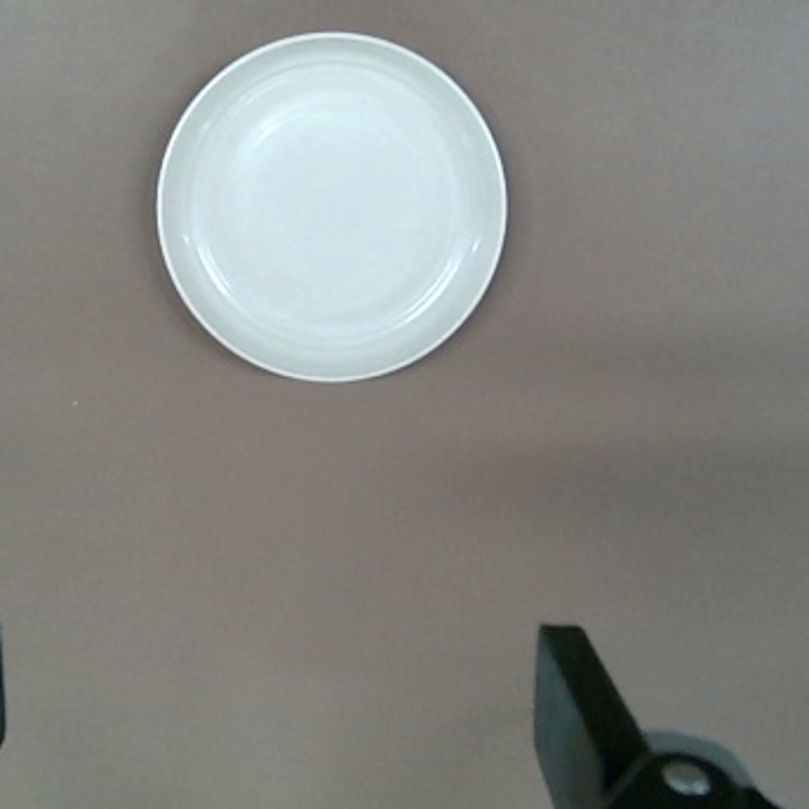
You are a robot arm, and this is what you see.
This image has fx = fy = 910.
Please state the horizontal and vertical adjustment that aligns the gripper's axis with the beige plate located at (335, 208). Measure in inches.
0.5 in to the right, then 3.1 in up
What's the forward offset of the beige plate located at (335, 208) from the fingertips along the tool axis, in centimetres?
38.4 cm
